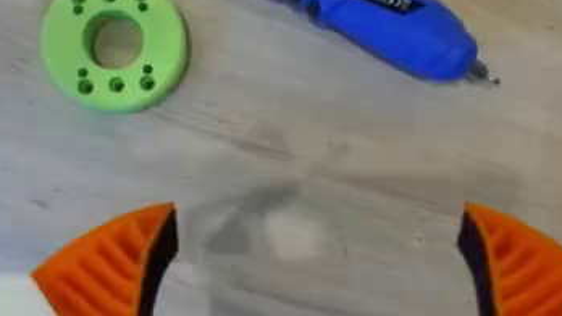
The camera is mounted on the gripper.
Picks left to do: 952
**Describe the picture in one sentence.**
Two orange gripper fingers are spread over a pale wood-look surface with a green ring that has small holes and a blue tool with a metal tip.

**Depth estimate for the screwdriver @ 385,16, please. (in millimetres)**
369 millimeters.

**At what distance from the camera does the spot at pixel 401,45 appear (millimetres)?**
374 millimeters.

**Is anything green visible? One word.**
Yes

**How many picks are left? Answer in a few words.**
952 picks left

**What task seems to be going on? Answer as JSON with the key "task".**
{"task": "possibly getting ready to pick up an object from the tabletop"}

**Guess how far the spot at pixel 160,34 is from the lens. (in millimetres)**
397 millimeters.

